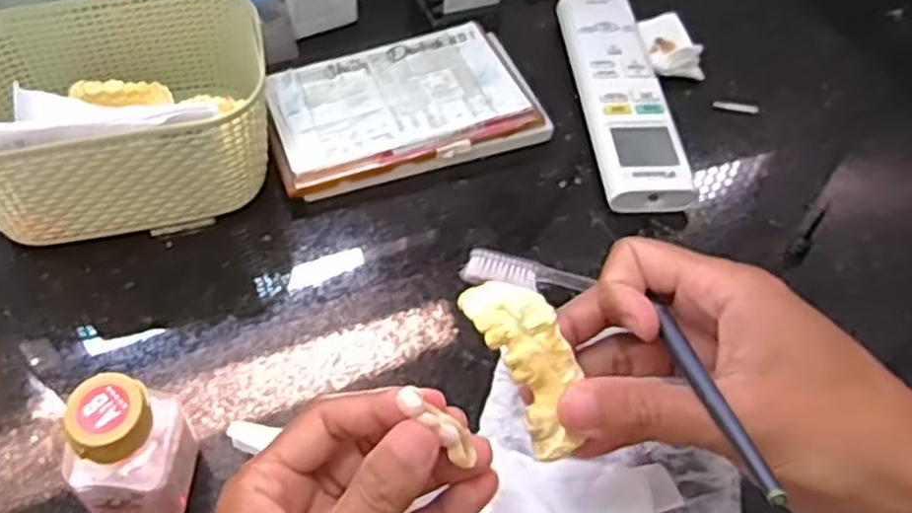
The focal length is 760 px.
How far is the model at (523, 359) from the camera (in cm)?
27.5
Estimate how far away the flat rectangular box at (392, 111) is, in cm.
46.2
